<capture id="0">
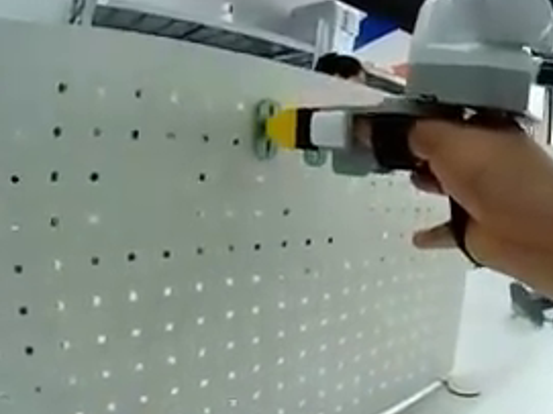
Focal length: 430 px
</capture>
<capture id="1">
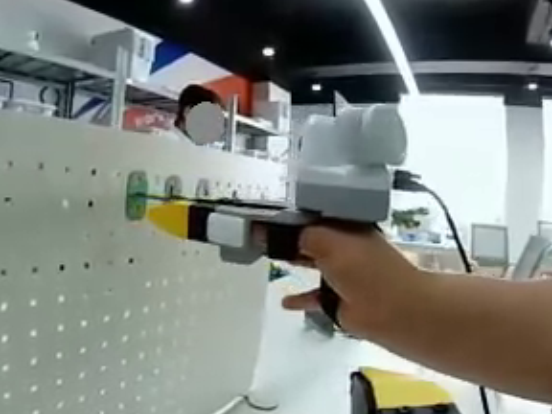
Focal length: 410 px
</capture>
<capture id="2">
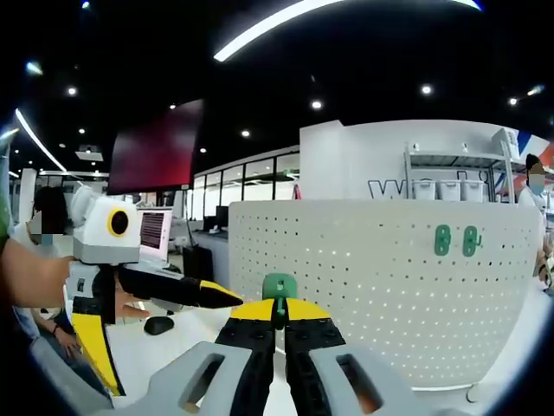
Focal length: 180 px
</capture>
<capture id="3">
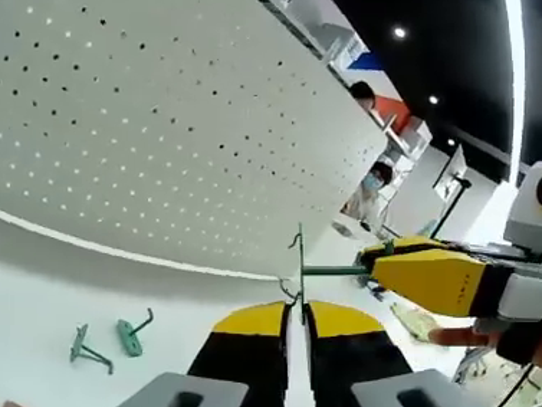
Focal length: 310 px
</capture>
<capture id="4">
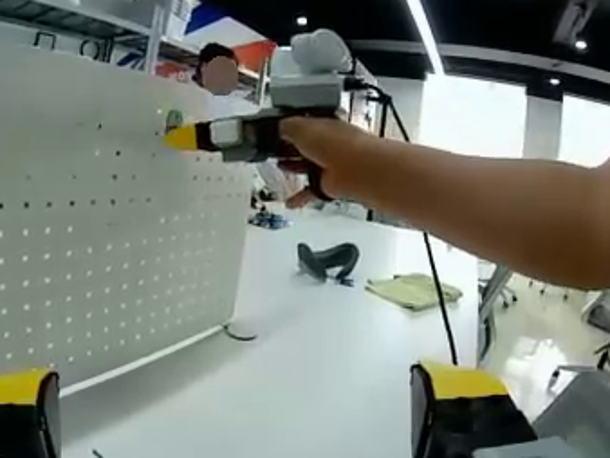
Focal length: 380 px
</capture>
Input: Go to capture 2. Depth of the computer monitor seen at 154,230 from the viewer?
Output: 67.1 cm
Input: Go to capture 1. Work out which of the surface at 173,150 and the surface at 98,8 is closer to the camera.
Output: The surface at 173,150
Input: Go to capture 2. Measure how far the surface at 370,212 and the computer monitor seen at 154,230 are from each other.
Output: 81.1 cm
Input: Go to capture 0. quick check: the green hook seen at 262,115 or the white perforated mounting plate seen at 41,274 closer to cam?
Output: The white perforated mounting plate
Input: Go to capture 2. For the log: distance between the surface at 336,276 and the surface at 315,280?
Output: 4.3 cm
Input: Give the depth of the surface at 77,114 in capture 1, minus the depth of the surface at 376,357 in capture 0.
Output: 249.3 cm
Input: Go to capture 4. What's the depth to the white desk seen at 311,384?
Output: 51.4 cm
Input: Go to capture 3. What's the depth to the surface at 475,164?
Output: 479.8 cm
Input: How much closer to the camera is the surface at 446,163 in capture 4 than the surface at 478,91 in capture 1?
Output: 502.3 cm
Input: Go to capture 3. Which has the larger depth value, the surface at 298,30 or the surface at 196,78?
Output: The surface at 298,30
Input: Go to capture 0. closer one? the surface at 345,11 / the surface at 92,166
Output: The surface at 92,166
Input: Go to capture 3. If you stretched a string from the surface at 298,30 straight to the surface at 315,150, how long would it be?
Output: 244.0 cm
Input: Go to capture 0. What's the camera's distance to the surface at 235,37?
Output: 259.4 cm
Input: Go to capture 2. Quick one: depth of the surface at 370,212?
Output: 25.8 cm
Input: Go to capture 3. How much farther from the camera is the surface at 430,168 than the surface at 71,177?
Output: 483.4 cm
